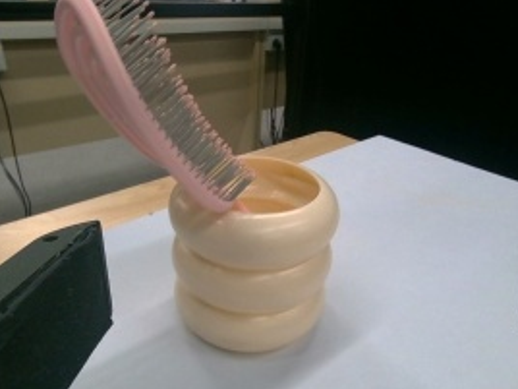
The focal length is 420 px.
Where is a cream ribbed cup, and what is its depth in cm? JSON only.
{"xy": [252, 256], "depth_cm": 22.3}
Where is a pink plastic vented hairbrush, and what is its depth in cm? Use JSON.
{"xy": [115, 55], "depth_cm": 15.2}
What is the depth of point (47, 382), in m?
0.069
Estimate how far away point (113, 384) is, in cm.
24.5
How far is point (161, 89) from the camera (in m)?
0.167
